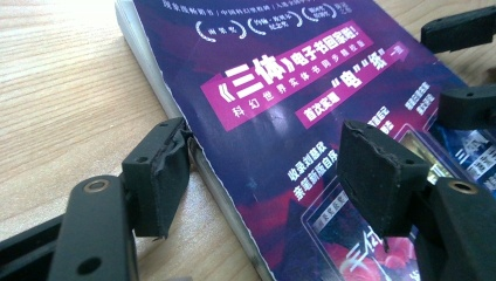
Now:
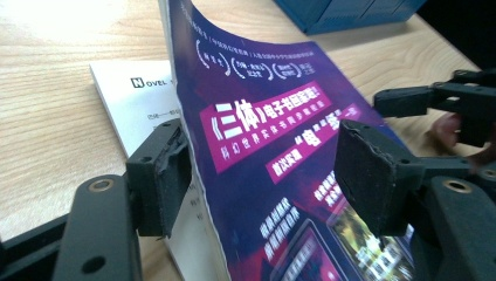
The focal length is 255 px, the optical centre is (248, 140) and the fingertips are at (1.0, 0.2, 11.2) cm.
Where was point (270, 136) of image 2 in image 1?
[300, 83]
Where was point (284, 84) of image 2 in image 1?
[317, 28]
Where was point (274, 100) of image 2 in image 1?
[304, 46]
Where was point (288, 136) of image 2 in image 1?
[323, 80]
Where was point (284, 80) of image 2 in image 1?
[317, 22]
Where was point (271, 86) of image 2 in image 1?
[301, 32]
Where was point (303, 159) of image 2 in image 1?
[342, 102]
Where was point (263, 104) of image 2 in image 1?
[291, 53]
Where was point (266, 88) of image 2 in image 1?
[293, 36]
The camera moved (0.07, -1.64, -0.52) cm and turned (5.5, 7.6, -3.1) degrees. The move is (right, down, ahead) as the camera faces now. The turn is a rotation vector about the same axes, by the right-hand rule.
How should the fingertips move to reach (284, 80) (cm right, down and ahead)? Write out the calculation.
In image 1: (317, 22)
Lens distortion: small
With the camera's turn undone = (317, 22) rotated by (-5.5, -7.6, 3.1) degrees = (285, 56)
Parallax in y = 56 - 80 = -24 px
Pixels from centre = 56 - 140 = -84 px
Depth = (focal length * move down - pixels from centre * move ahead) / parallax = (255 * (-1.64) - (-84) * (-0.52)) / (-24) = (-418.2 - 43.68) / (-24) = -461.88 / (-24) = 19.2 cm
Right of the camera = (x - centre x) * depth / focal length = (284 - 248) * 19.2 / 255 = 2.7 cm
Down from the camera = (y - centre y) * depth / focal length = (80 - 140) * 19.2 / 255 = -4.5 cm
Offset = (right, down, depth) - fingertips = (2.7, -4.5, 19.2) - (1.0, 0.2, 11.2) = (1.7, -4.7, 8.0) cm
Between the fingers? no
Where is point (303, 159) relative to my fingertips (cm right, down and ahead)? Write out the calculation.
In image 1: (342, 102)
Lens distortion: small
With the camera's turn undone = (342, 102) rotated by (-5.5, -7.6, 3.1) degrees = (306, 132)
Parallax in y = 132 - 159 = -27 px
Pixels from centre = 132 - 140 = -8 px
Depth = (focal length * move down - pixels from centre * move ahead) / parallax = (255 * (-1.64) - (-8) * (-0.52)) / (-27) = (-418.2 - 4.16) / (-27) = -422.36 / (-27) = 15.6 cm
Right of the camera = (x - centre x) * depth / focal length = (303 - 248) * 15.6 / 255 = 3.4 cm
Down from the camera = (y - centre y) * depth / focal length = (159 - 140) * 15.6 / 255 = 1.2 cm
Offset = (right, down, depth) - fingertips = (3.4, 1.2, 15.6) - (1.0, 0.2, 11.2) = (2.4, 1.0, 4.4) cm
Between the fingers? no
